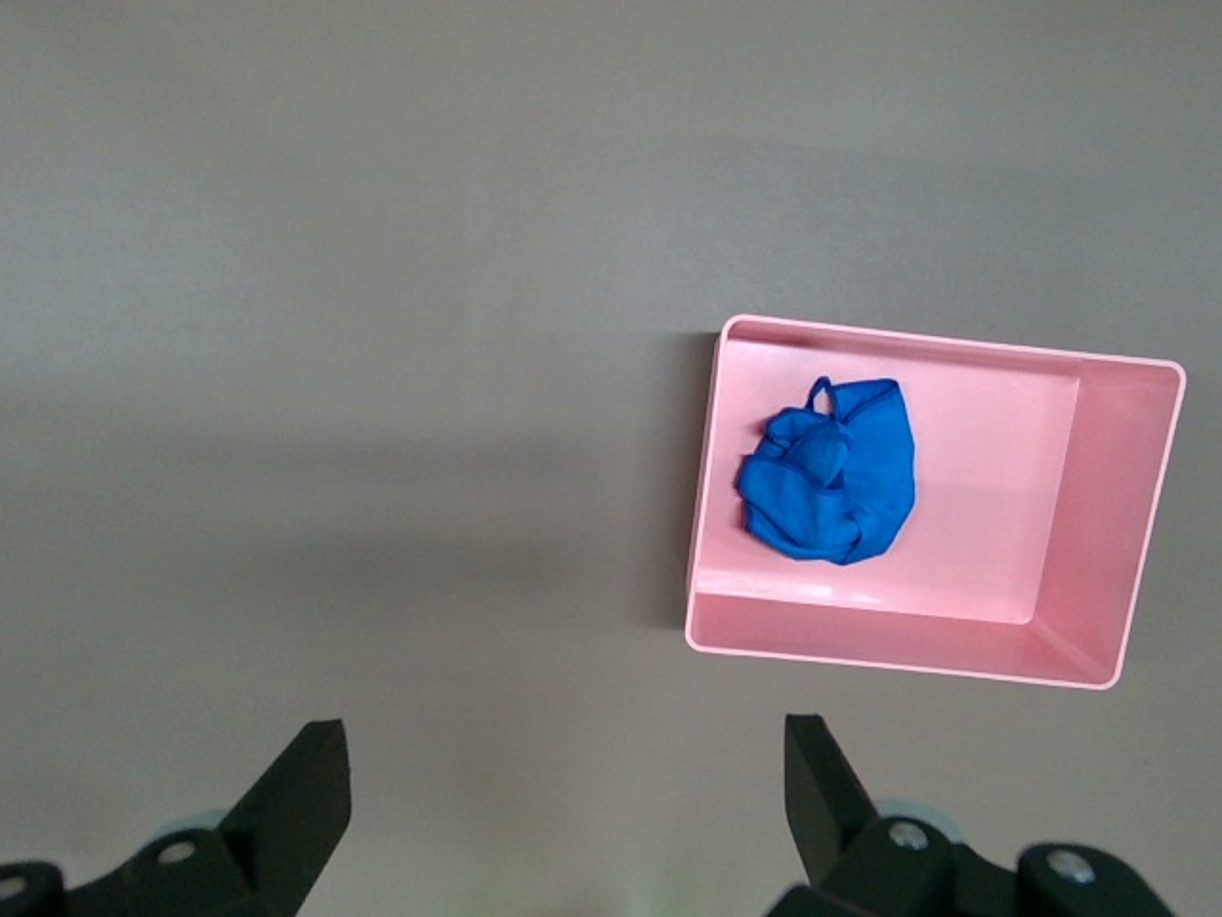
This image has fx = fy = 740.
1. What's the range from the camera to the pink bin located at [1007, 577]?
63.2 centimetres
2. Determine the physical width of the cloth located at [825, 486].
13.9 centimetres
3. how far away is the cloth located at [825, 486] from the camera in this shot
57.8 centimetres
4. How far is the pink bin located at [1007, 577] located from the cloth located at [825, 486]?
19.9 centimetres
